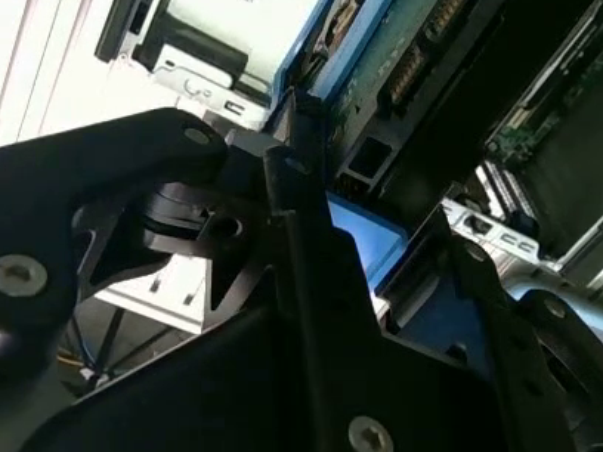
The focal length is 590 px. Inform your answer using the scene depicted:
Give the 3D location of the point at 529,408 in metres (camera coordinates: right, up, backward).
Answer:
(0.032, -0.025, -0.082)

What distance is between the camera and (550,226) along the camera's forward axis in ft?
1.479

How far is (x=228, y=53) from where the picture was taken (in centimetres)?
33.3

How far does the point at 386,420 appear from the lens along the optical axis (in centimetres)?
7.0

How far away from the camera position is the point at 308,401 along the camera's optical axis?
0.068 metres

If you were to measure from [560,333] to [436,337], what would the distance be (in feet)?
0.083

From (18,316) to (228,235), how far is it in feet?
0.162

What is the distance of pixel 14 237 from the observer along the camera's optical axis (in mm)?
73

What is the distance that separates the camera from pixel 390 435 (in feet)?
0.224

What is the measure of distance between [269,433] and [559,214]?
0.435 m

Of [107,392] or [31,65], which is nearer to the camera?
[107,392]

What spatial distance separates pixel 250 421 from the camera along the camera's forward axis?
7.0 cm

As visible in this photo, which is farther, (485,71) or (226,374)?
(485,71)

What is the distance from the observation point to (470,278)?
11.7 centimetres

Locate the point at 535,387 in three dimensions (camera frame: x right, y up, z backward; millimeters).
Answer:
(35, -24, -87)

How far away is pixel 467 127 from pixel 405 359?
56 millimetres

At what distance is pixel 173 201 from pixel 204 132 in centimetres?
1.6

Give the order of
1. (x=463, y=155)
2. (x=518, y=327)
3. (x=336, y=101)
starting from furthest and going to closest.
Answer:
(x=336, y=101), (x=463, y=155), (x=518, y=327)

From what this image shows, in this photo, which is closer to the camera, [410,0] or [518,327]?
[518,327]

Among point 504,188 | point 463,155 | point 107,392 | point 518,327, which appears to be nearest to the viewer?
point 107,392

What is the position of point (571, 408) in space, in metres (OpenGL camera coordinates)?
(0.048, -0.033, -0.105)

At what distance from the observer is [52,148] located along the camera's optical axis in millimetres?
89

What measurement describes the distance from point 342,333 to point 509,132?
0.482 m
